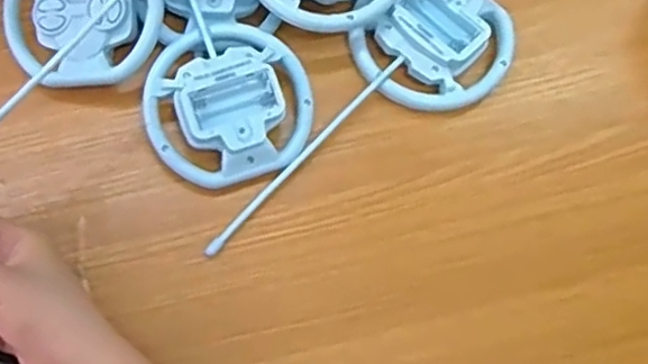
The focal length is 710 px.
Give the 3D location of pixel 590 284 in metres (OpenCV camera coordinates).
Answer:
(0.154, 0.060, 0.459)

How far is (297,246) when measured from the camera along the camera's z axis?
42.9 cm

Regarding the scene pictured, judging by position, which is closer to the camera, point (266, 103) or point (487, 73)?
point (266, 103)

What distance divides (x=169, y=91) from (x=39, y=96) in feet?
0.280

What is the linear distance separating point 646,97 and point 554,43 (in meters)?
0.067

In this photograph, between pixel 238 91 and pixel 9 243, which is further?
pixel 238 91

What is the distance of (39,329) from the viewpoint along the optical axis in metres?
0.322

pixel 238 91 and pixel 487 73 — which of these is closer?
pixel 238 91

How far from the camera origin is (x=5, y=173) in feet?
1.321

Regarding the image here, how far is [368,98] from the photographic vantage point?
1.515 ft

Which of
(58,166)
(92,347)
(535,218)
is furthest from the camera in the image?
(535,218)

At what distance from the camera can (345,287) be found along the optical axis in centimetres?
43.0

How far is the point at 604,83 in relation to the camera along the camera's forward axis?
1.635 feet

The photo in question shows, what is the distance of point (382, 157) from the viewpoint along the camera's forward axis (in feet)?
1.494

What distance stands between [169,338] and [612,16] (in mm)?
364

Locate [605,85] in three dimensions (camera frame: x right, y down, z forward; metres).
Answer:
(0.179, -0.064, 0.498)

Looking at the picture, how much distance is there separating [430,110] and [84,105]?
221 millimetres

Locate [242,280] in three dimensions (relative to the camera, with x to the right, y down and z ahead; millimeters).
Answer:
(-50, 57, 414)

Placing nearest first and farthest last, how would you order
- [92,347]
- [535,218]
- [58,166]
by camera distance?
1. [92,347]
2. [58,166]
3. [535,218]

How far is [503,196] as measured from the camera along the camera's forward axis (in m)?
0.464

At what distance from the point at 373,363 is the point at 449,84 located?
0.583 ft

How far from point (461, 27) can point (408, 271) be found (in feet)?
0.514

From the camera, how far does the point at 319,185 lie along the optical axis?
0.443 metres
